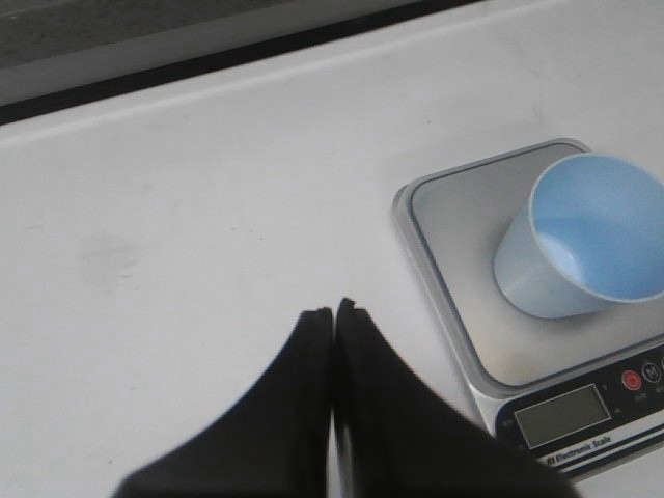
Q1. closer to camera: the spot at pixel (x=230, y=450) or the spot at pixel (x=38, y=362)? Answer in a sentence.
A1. Between the spot at pixel (x=230, y=450) and the spot at pixel (x=38, y=362), the one closer to the camera is the spot at pixel (x=230, y=450).

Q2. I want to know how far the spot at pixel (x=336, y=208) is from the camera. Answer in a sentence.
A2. The spot at pixel (x=336, y=208) sits 36.7 cm from the camera.

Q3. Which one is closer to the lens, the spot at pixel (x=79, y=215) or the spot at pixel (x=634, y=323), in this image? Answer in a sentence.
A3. Of the spot at pixel (x=79, y=215) and the spot at pixel (x=634, y=323), the lower depth value goes to the spot at pixel (x=634, y=323).

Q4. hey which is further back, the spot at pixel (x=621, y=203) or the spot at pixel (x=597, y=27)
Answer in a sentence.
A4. Ranking the spot at pixel (x=621, y=203) and the spot at pixel (x=597, y=27) by depth, the farther comes out as the spot at pixel (x=597, y=27).

